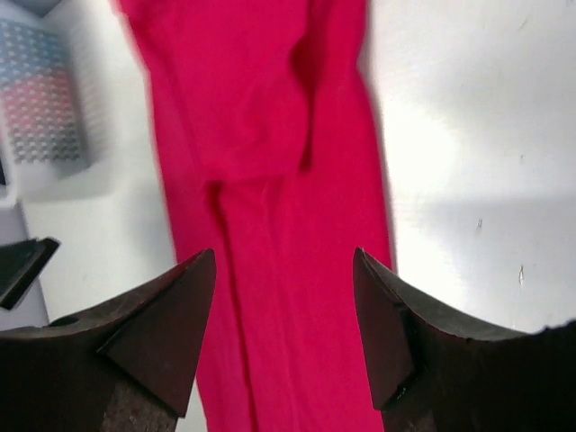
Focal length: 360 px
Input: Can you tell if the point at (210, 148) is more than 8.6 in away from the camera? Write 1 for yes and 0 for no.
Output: 1
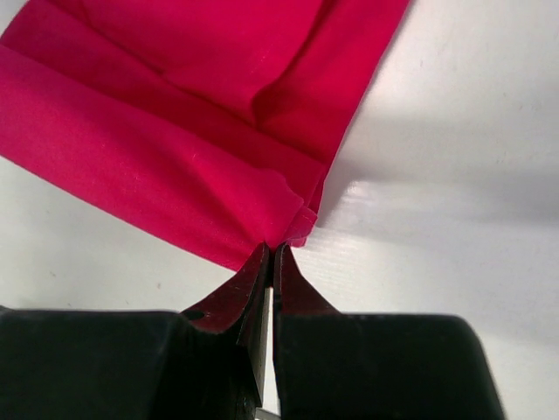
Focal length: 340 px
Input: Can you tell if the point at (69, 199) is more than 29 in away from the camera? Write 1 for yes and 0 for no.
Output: 0
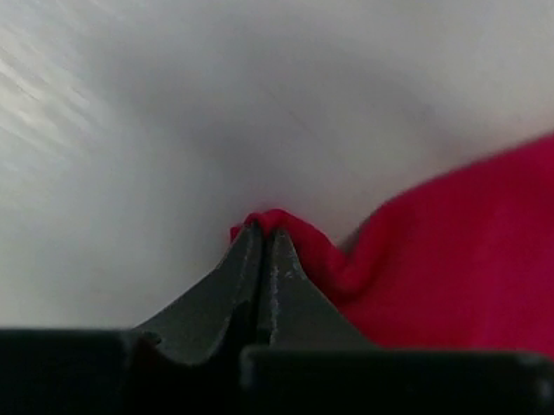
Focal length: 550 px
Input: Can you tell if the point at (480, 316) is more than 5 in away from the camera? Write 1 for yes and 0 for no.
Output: 1
